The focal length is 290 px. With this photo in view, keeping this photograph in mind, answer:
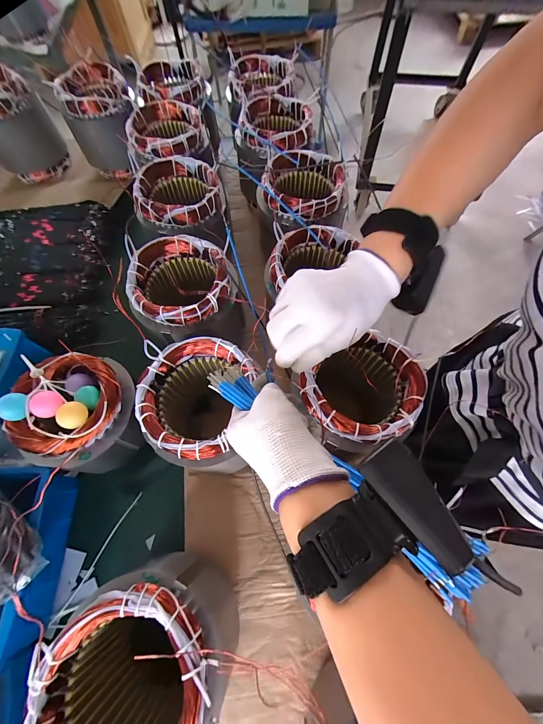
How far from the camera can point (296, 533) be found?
159mm

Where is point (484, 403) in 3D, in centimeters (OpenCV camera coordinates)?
(26.2, 5.1, 35.5)

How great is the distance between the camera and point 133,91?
638 mm

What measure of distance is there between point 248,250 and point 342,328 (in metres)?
0.44

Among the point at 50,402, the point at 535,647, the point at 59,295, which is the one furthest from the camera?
the point at 535,647

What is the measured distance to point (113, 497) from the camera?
1.402ft

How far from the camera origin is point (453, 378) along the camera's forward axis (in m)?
0.40

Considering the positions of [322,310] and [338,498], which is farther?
[322,310]

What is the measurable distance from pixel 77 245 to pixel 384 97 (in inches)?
62.39

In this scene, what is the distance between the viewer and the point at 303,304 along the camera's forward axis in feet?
0.78

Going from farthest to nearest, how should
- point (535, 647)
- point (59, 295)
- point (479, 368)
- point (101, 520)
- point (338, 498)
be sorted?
1. point (535, 647)
2. point (59, 295)
3. point (101, 520)
4. point (479, 368)
5. point (338, 498)

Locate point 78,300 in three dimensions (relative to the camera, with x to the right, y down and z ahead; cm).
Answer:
(-36.5, -11.6, 54.4)

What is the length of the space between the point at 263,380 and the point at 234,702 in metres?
0.38

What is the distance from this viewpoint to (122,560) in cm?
39.6

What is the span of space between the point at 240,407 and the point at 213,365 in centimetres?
14.4

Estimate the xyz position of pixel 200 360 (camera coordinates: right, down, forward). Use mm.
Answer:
(-91, -2, 373)

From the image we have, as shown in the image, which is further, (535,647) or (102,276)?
(535,647)

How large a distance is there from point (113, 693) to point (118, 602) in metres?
0.13

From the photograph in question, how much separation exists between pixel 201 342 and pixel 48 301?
398 mm

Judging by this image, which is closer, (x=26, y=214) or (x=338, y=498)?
(x=338, y=498)

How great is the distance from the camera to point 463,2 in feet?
3.37

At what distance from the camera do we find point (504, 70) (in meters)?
0.22

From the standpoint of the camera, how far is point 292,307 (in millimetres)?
247
